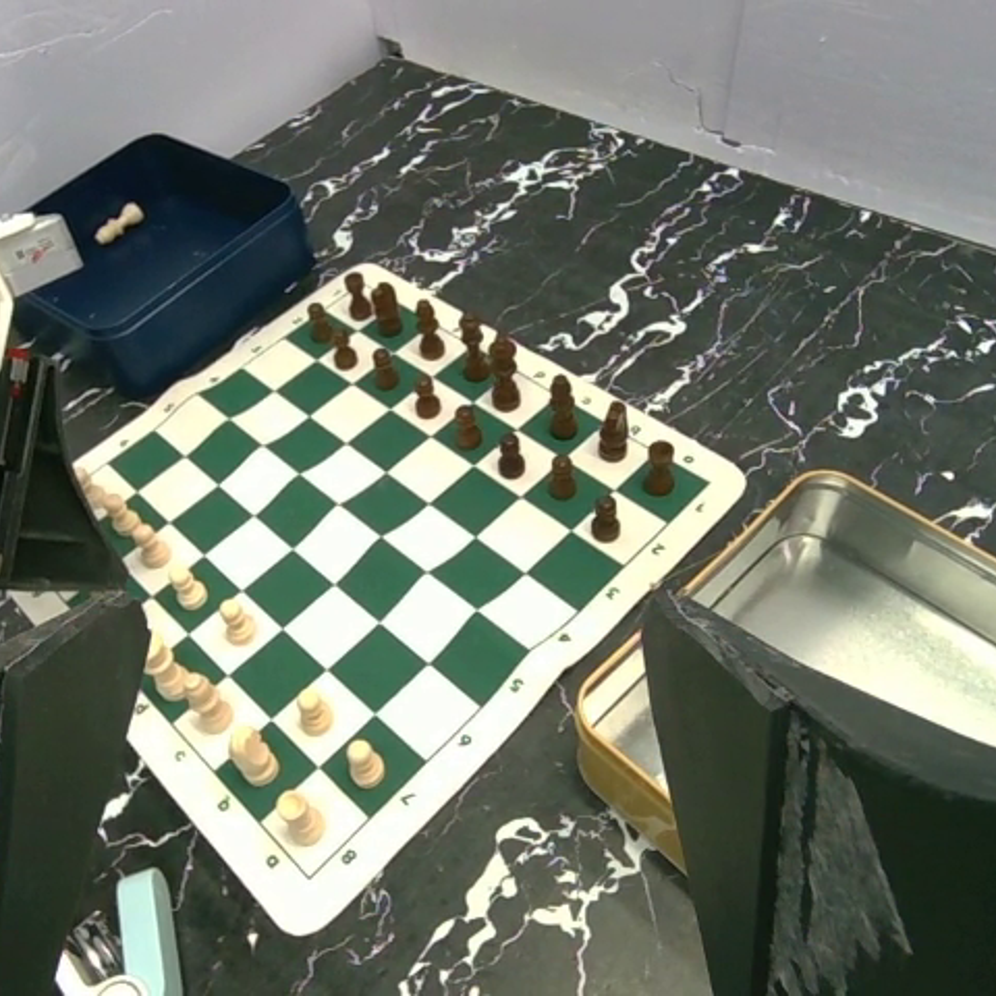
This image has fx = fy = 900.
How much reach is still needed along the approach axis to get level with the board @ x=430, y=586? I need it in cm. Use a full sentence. Only counting the approach direction, the board is forward of the fingertip plane by 19.6 cm.
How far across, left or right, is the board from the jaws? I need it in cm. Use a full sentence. The TCP must translate sideways to align with the board, by 0.8 cm right.
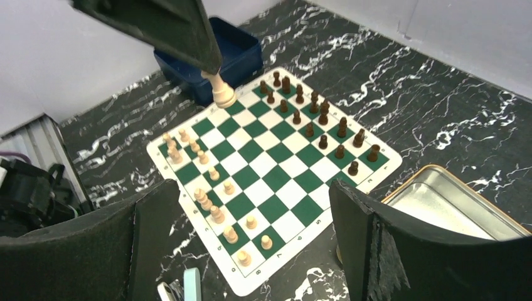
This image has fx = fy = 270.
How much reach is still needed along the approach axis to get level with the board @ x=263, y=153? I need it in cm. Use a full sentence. Only counting the approach direction, the board is forward of the fingertip plane by 22.6 cm.
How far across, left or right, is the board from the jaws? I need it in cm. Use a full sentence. The TCP must translate sideways to align with the board, by 0.5 cm right.
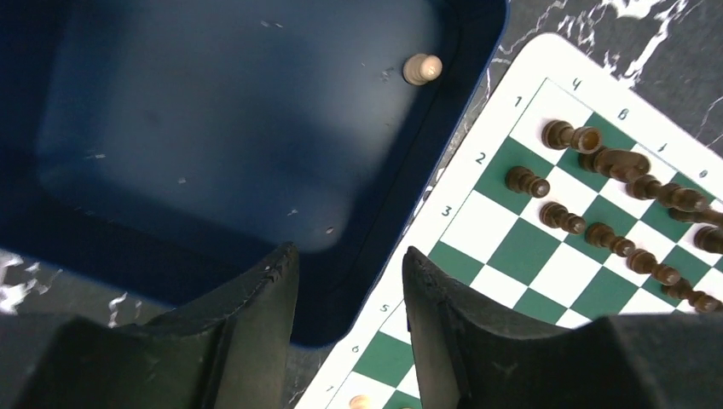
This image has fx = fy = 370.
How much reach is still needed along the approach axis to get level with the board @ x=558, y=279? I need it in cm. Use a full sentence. Only counting the approach direction, the board is forward of the fingertip plane by 3.8 cm.
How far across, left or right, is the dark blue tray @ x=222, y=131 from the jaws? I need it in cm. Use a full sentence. The TCP must translate sideways to align with the dark blue tray, by 6.9 cm left.
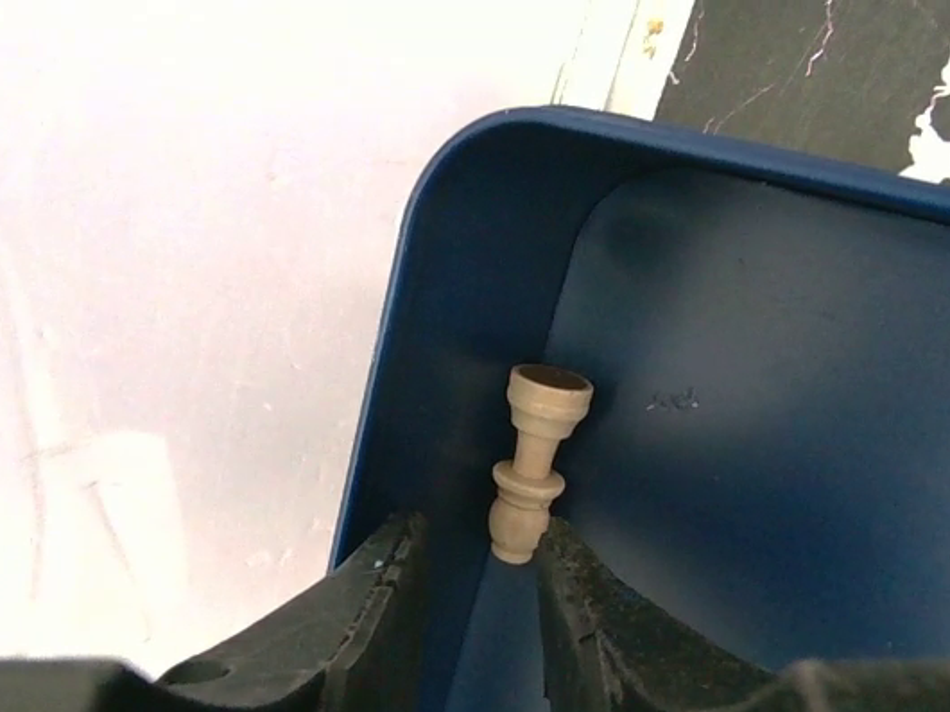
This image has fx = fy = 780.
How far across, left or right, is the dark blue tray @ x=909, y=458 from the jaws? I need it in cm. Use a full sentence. The TCP must translate sideways to align with the dark blue tray, by 7.3 cm right.
